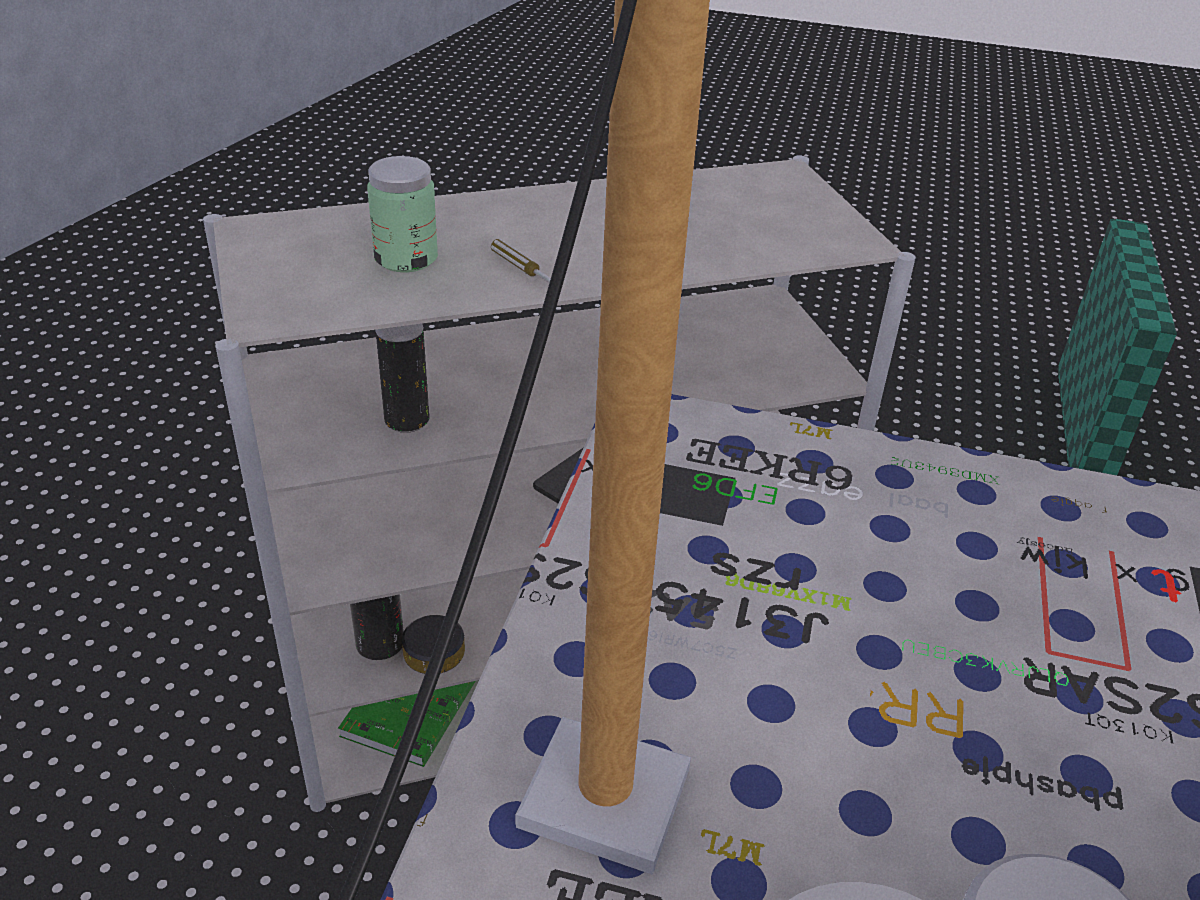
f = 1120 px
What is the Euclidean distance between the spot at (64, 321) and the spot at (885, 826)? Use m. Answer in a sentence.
The actual distance between the spot at (64, 321) and the spot at (885, 826) is close to 2.44 meters.
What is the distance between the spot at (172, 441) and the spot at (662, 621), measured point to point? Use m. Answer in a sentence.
The estimated distance from the spot at (662, 621) to the spot at (172, 441) is 1.79 meters.
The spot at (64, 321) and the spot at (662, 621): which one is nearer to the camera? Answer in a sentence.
Depth-wise, of the spot at (64, 321) and the spot at (662, 621), the nearer is the spot at (662, 621).
